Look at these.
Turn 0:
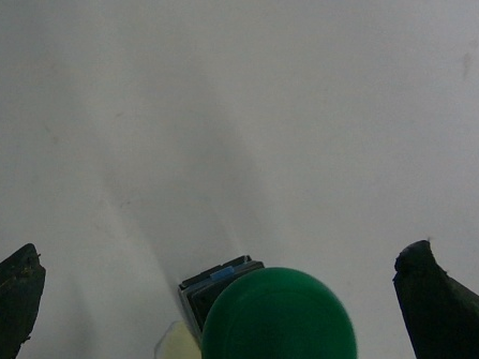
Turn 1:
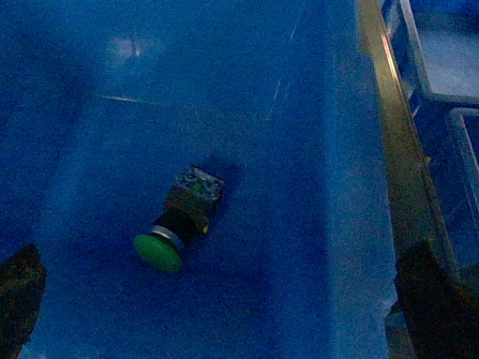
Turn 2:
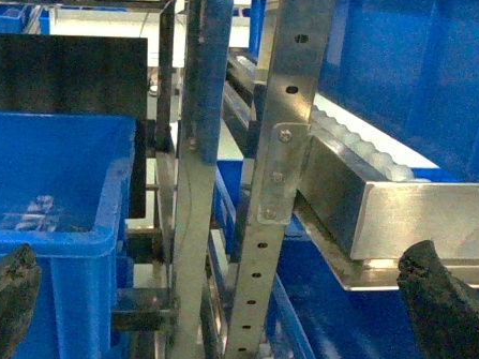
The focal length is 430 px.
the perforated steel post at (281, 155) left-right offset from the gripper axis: 4 inches right
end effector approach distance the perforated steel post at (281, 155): 12 inches
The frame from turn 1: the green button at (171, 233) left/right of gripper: Left
